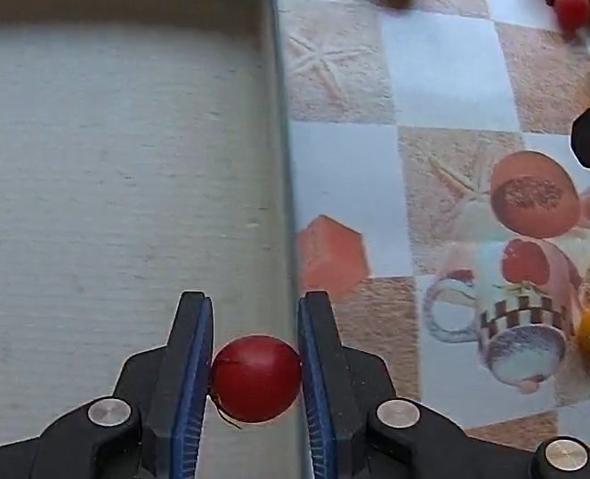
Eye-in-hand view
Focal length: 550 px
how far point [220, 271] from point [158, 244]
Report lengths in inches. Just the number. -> 0.9
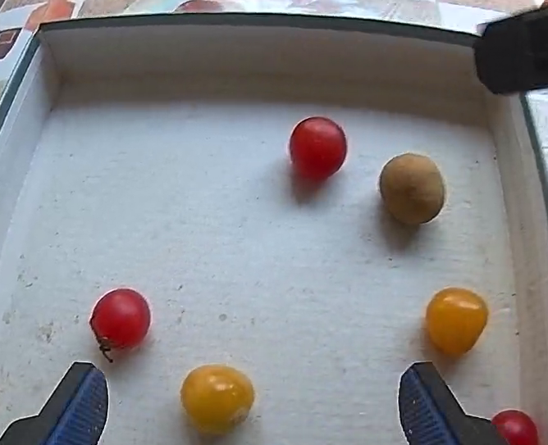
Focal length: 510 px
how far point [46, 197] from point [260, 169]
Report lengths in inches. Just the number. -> 3.5
